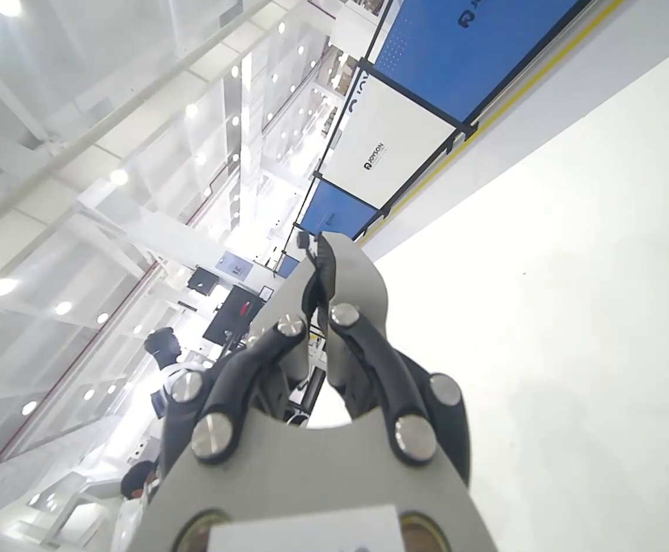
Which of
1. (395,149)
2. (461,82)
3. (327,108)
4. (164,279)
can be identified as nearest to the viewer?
(461,82)

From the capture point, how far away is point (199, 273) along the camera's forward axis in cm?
523.9

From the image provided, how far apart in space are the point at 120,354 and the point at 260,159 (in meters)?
7.028

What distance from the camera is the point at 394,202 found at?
3.207 meters

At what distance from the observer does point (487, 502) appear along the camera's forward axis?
0.248 metres

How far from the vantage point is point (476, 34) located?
1.647m

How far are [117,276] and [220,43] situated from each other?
235.57 inches

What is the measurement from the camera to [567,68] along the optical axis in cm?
138.9

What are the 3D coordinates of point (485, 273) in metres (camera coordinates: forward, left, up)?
(0.379, -0.214, 0.007)

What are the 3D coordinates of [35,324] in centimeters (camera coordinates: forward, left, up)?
(494.9, 585.2, -93.5)

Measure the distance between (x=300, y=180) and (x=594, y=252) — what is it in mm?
8337

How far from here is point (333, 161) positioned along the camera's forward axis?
292.1 cm

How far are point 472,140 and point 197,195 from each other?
279.67 inches

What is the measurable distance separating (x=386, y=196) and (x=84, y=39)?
5.280m

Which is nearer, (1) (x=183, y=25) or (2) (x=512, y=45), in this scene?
(2) (x=512, y=45)

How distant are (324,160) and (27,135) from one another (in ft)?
15.242

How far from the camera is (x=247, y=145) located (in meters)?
7.205

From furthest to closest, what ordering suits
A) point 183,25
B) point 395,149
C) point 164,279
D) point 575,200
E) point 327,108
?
point 327,108, point 164,279, point 183,25, point 395,149, point 575,200

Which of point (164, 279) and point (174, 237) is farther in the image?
point (164, 279)

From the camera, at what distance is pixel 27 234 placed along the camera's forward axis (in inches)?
146.30

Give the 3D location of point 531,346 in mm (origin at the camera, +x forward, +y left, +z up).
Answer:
(275, -196, -68)

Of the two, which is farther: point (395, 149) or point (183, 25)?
point (183, 25)

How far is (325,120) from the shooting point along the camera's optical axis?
27.255ft
